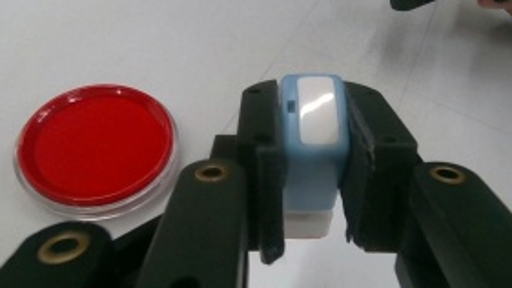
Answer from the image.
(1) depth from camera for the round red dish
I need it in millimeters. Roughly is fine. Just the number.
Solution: 205
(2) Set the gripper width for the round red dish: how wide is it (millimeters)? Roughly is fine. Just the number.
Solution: 74
